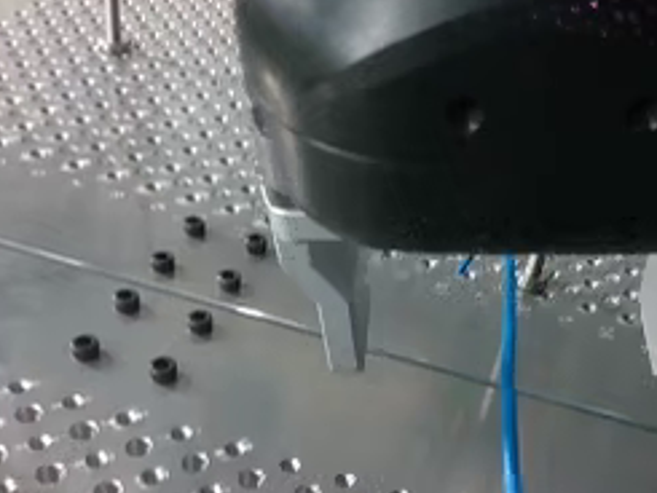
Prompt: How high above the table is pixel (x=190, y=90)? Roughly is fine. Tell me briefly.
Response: Pixel (x=190, y=90) is 0.00 metres above the table.

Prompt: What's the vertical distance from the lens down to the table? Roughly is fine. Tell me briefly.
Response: The lens's height over the table is 0.23 metres.

